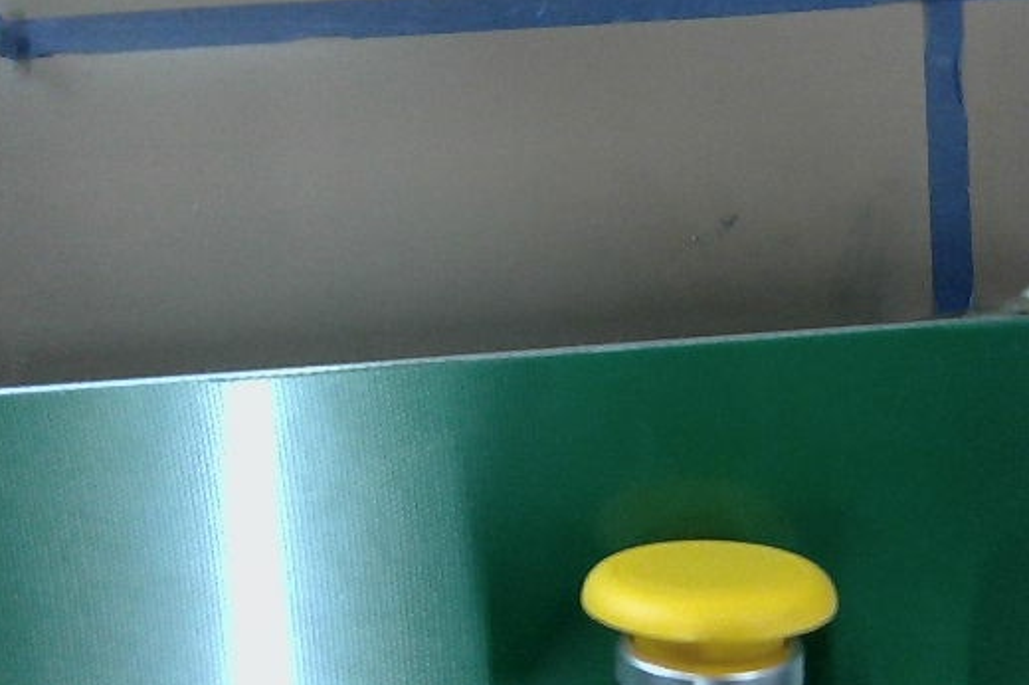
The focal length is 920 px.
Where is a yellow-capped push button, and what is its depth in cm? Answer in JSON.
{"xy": [713, 608], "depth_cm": 14.3}
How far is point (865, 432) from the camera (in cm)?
16.3
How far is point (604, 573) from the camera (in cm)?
15.6
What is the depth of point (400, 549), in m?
0.17
